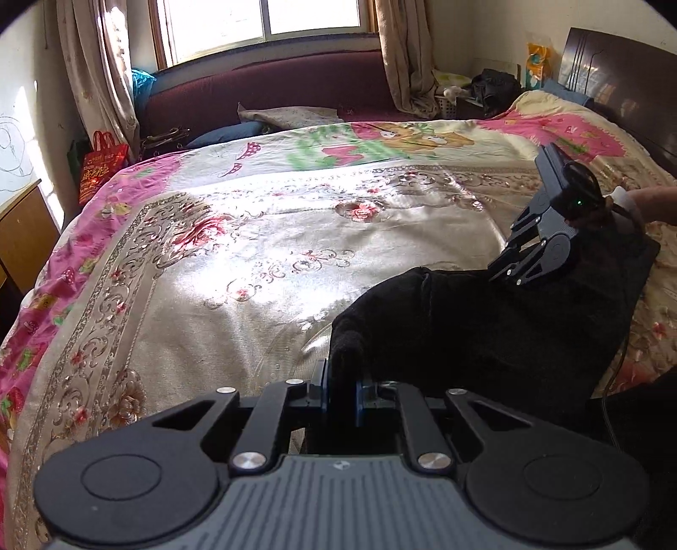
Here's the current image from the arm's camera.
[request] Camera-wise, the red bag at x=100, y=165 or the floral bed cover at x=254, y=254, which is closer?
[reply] the floral bed cover
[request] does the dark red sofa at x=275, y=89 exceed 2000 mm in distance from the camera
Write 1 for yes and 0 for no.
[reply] 0
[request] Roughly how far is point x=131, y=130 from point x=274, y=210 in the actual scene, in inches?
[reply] 65.7 in
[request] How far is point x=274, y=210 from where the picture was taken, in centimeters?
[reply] 50.2 cm
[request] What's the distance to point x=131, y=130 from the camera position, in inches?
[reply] 54.2 in
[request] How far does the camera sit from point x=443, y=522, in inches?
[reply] 1.6 in
